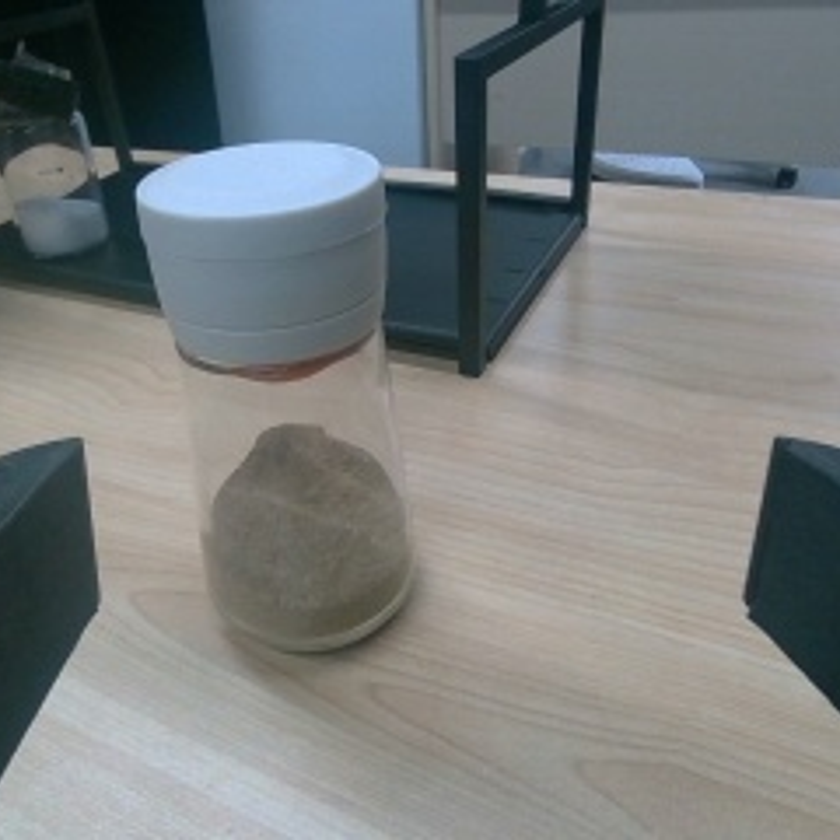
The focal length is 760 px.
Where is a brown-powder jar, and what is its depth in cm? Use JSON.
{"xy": [288, 404], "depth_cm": 19.0}
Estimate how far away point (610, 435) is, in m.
0.329
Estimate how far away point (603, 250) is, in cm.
48.9
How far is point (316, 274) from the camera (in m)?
0.169
